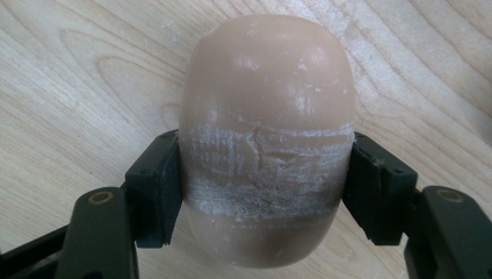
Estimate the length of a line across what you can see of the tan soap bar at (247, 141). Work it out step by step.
Actual size: about 5.5 cm
Edges: (179, 141), (353, 141)
Size in pixels = 353 - 179 = 174 px
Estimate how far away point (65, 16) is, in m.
0.092
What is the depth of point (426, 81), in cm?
10.3
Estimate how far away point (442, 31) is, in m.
0.095
